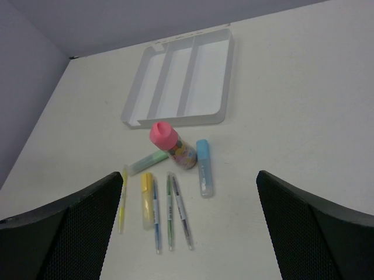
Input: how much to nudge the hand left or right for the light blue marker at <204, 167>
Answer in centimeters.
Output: 2.6 centimeters right.
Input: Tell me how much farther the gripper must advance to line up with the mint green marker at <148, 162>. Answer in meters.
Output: 0.213 meters.
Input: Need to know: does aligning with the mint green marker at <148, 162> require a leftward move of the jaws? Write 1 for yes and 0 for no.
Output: 1
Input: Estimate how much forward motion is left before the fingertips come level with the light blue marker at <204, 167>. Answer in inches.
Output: 6.7 inches.
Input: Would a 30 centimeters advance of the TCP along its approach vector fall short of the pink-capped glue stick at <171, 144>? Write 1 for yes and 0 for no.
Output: 0
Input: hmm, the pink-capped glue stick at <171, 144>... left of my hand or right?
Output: Left.
